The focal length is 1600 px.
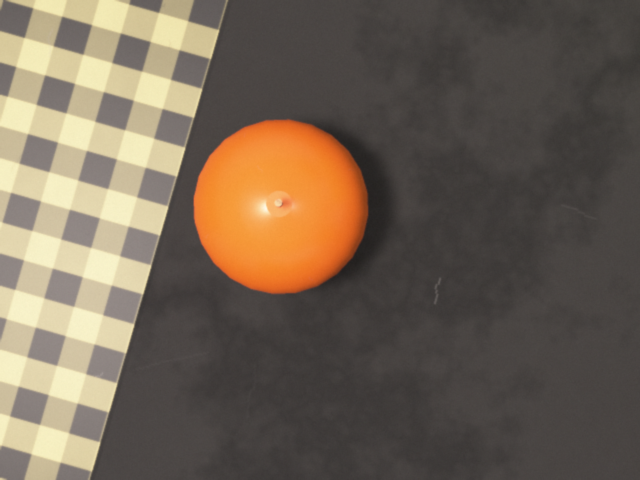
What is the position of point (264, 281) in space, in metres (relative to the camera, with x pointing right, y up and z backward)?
(-0.019, -0.015, -0.560)

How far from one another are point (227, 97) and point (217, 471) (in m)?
0.14

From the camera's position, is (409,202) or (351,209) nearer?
(351,209)

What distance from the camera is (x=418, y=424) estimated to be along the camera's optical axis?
60.2cm

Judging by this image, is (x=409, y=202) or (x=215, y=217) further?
(x=409, y=202)

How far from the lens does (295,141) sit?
55.4 centimetres

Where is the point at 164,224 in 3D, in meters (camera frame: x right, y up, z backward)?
(-0.059, 0.006, -0.605)

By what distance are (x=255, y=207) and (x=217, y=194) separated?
16mm

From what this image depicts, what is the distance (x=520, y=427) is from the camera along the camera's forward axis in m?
0.60

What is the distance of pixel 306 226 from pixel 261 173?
2.4 cm

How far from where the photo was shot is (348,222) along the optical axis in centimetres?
55.6

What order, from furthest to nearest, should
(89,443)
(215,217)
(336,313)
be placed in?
(89,443) → (336,313) → (215,217)

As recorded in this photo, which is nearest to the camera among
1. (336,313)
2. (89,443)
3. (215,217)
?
(215,217)

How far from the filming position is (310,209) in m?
0.55

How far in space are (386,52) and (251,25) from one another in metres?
0.05

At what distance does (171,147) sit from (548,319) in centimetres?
67.9

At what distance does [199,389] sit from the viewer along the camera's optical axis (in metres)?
0.60

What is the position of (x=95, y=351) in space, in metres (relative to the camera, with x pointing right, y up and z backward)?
(-0.174, -0.086, -1.241)

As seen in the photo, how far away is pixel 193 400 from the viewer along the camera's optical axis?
60.2 cm

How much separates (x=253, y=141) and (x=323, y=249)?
0.147ft

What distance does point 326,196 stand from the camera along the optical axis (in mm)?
549

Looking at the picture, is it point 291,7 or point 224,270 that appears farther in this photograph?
point 291,7

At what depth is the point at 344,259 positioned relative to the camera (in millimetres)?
564
